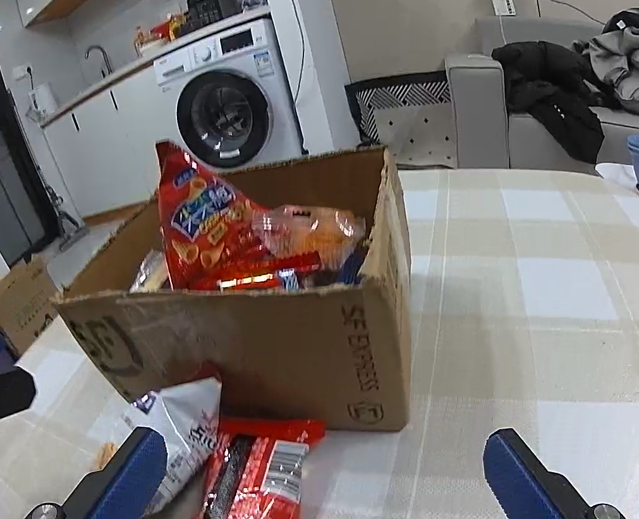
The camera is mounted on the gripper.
Estimate the camera's range to the cardboard box at pixel x=281, y=342. (Unit: cm)
18cm.
Point x=47, y=139 — depth (cm)?
234cm.
So how far away from us is the desk at pixel x=528, y=342 in this picture (cm)?
24cm.
how far is the cardboard box at pixel x=281, y=342 from point x=253, y=107 in real life
(Unit: cm)
187cm.
